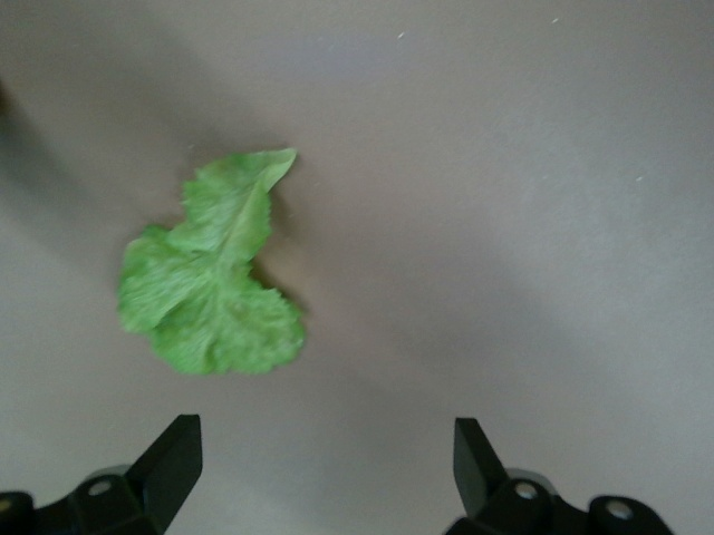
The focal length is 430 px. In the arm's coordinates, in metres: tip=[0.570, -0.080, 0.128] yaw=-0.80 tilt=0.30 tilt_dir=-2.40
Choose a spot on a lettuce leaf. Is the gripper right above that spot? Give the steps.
Lettuce leaf: at (190, 294)
Spot straight below the gripper: (342, 283)
Offset right in the picture ≈ -0.097 m
Offset up in the picture ≈ -0.004 m
Picture right, in the arm's axes = (cos(yaw), sin(yaw)) = (cos(-0.80), sin(-0.80)) = (0.697, -0.717)
Picture up, in the arm's axes = (-sin(yaw), cos(yaw)) = (0.717, 0.697)
Move = offset right × picture right + offset up × picture up = -0.097 × (0.697, -0.717) + (-0.004) × (0.717, 0.697) = (-0.070, 0.067) m
New position = tip + move = (0.570, -0.080) + (-0.070, 0.067) = (0.500, -0.013) m
Distance to move = √((-0.070)² + 0.067²) = 0.097 m
Lined up (within 0.02 m)? 0.097 ≥ 0.02, so no
